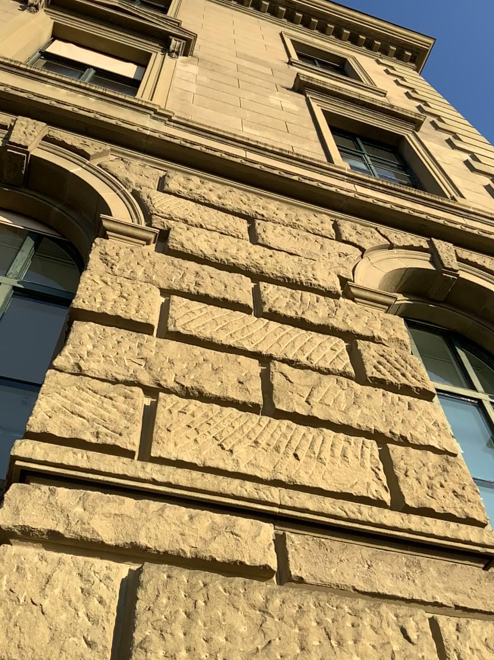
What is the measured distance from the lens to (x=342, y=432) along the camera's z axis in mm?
3494

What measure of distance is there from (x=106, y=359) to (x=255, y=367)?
89 centimetres

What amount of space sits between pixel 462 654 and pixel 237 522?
3.52 feet

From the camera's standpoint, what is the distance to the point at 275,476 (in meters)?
3.08

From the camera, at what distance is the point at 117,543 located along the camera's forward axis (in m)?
2.48

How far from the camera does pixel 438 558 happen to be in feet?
9.92

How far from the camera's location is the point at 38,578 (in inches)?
89.5

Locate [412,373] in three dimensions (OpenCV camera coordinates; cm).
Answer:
(110, 29, 415)

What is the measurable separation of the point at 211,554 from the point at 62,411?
3.22 ft

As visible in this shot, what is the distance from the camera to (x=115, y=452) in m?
2.84

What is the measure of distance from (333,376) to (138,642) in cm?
212

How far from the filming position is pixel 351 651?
239cm

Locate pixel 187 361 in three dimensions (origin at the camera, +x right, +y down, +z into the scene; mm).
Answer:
(-341, 185, 3576)

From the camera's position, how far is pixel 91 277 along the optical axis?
3.97m

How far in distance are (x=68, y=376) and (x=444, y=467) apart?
2.10 metres

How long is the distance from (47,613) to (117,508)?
528mm

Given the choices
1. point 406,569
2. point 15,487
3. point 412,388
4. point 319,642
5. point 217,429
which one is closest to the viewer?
point 319,642

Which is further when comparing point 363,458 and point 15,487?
point 363,458

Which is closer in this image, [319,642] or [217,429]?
[319,642]

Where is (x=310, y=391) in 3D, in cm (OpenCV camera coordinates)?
(38, 37, 371)

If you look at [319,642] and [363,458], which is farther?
[363,458]

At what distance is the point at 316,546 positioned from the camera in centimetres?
284

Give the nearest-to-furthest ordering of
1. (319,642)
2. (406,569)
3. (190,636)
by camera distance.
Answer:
(190,636)
(319,642)
(406,569)
